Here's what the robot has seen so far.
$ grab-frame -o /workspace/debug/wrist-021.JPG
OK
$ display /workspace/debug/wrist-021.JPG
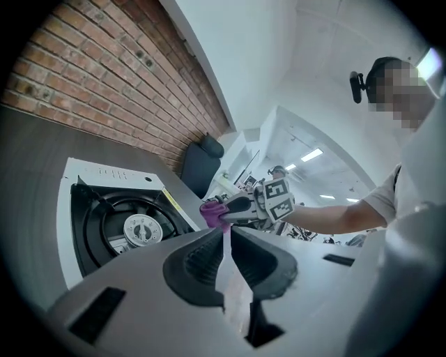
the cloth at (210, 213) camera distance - 0.27 m.
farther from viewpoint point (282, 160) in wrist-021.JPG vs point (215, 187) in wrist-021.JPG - Point (282, 160) in wrist-021.JPG.
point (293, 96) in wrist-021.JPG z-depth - 1.19 m.
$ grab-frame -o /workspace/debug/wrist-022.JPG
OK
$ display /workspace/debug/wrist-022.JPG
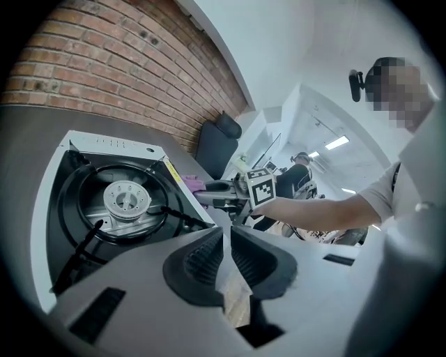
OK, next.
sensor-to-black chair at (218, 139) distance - 0.95 m.
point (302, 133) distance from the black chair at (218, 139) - 4.17 m.
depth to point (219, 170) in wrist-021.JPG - 1.46 m.
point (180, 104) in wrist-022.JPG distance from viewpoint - 0.61 m.
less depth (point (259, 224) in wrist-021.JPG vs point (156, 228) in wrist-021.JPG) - Point (156, 228) in wrist-021.JPG.
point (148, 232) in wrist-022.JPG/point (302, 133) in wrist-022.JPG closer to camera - Point (148, 232) in wrist-022.JPG.
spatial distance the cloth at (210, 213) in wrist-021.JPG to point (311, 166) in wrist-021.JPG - 4.95 m.
